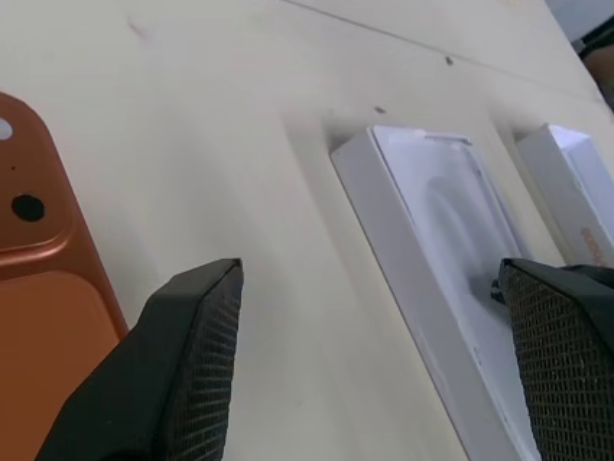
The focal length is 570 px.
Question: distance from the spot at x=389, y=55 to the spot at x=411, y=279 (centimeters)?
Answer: They're about 15.8 centimeters apart.

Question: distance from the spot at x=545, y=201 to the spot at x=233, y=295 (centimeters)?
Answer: They're about 33.4 centimeters apart.

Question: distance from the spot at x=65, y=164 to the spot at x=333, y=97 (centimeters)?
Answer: They're about 13.9 centimeters apart.

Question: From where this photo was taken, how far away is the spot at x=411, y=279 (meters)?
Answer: Roughly 0.222 meters.

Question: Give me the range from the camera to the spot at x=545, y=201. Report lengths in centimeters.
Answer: Roughly 39.4 centimeters from the viewpoint.

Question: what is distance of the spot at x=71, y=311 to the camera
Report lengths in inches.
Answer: The spot at x=71, y=311 sits about 4.9 inches away.

